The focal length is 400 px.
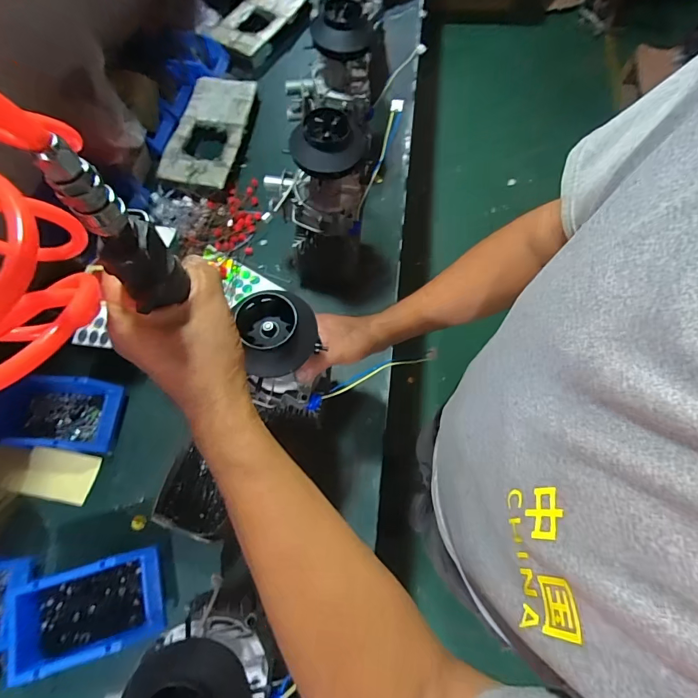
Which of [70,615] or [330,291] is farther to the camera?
[330,291]

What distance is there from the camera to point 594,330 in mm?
205

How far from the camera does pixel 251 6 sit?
1.141 metres

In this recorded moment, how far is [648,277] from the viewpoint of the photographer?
0.187 meters

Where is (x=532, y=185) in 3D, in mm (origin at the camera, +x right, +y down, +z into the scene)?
(895, -800, 1939)

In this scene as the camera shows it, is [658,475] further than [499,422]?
No

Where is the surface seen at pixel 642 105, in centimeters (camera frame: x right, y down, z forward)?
(22.0, -18.3, 29.7)

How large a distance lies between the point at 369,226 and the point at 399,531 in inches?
34.11

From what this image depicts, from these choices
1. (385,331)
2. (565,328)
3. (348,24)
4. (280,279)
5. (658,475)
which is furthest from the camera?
(280,279)

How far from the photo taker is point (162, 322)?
27.6 cm

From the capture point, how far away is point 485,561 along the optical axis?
26.0cm

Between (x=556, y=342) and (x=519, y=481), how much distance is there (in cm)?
8.4

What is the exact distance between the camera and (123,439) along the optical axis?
2.336 feet

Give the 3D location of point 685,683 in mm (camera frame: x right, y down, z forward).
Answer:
(111, 111, 131)

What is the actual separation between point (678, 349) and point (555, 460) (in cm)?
8.0

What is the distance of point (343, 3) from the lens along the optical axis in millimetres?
697

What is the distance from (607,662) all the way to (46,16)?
1.090 meters

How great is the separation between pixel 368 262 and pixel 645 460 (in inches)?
29.59

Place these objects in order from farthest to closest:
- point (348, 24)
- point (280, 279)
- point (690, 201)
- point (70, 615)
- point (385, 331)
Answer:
1. point (280, 279)
2. point (348, 24)
3. point (70, 615)
4. point (385, 331)
5. point (690, 201)

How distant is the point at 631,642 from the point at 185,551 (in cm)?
65.0

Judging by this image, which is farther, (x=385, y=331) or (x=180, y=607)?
(x=180, y=607)

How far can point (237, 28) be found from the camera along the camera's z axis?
3.614ft

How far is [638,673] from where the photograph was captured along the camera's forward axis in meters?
0.146
